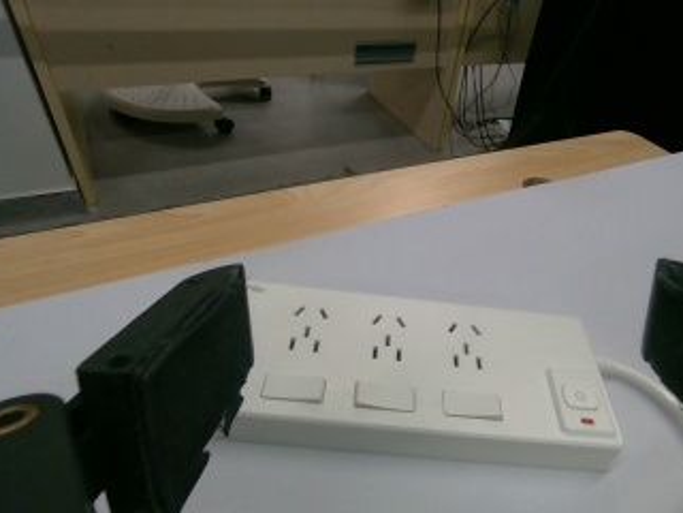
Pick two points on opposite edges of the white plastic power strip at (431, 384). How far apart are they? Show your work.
Actual span ≈ 8.7 cm
Edges: (424, 456), (441, 304)
Span in the image = √((441 - 424)² + (456 - 304)²) = 153 px
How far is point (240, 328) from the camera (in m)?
0.089
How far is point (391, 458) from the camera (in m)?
0.231
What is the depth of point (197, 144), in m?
1.612
